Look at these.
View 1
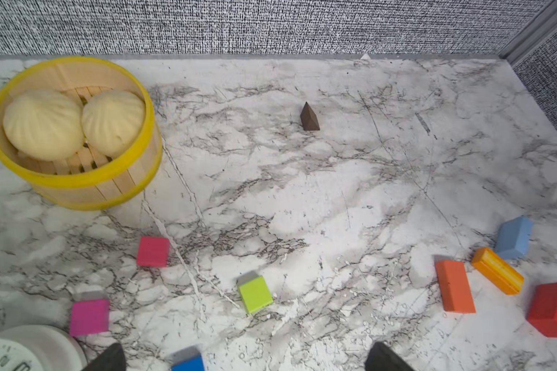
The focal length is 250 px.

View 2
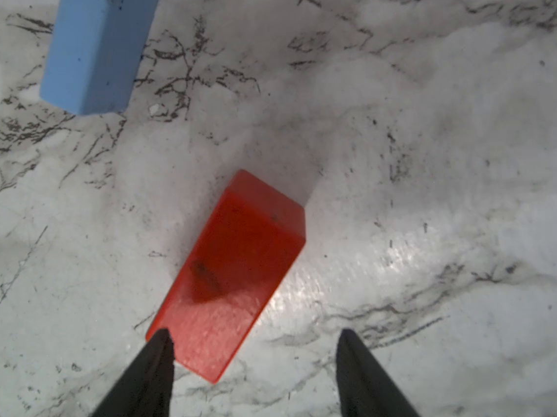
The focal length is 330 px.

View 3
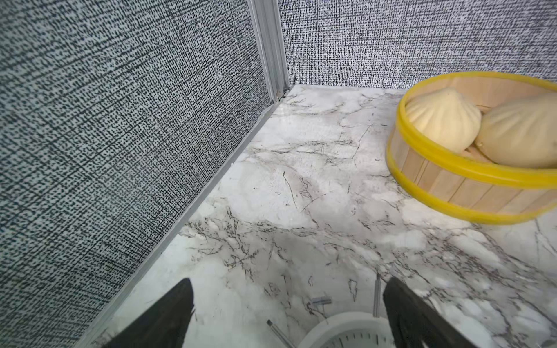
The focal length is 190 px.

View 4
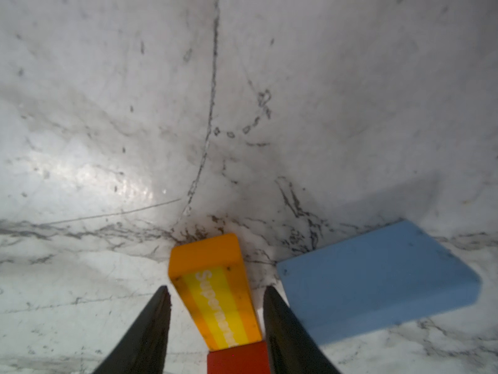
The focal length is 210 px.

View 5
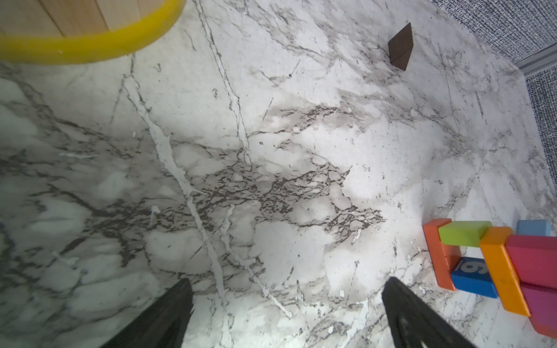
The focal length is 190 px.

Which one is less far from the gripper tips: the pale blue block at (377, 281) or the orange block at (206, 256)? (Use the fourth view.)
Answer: orange block
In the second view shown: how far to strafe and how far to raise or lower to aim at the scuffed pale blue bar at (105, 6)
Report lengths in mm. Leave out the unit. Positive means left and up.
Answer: (42, 82)
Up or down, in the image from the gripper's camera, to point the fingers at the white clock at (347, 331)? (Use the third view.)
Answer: down
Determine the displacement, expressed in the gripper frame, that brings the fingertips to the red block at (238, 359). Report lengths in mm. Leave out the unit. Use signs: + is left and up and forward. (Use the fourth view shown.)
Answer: (-14, -59, 5)
